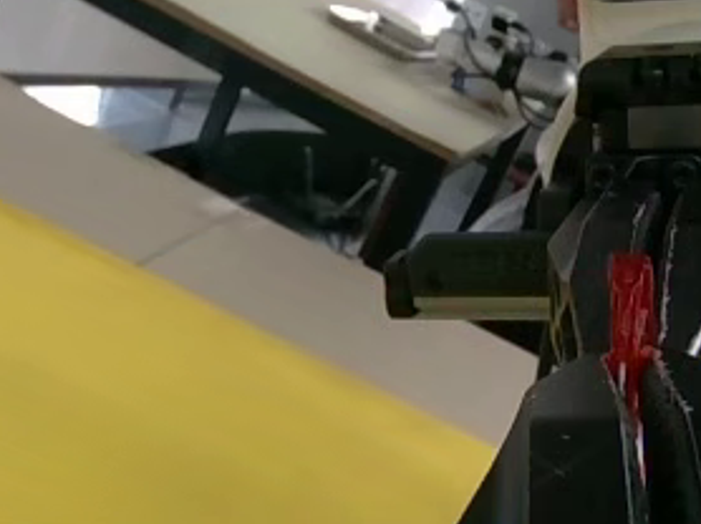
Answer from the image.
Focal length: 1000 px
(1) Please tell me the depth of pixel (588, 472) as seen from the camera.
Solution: About 6.7 cm
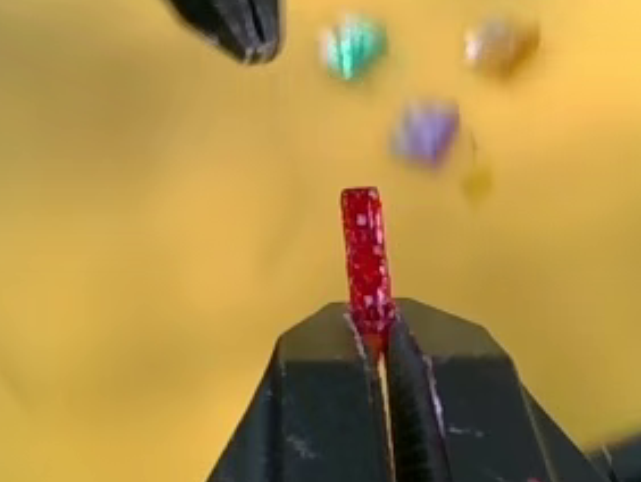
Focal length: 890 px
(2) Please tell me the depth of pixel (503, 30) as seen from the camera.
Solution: About 30.7 cm
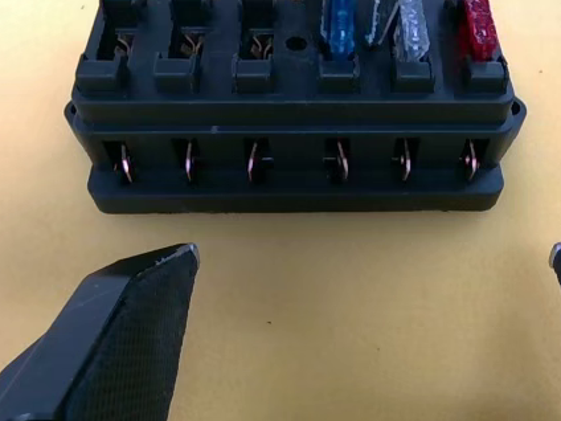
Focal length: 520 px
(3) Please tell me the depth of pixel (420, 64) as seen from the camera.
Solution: About 10.4 cm
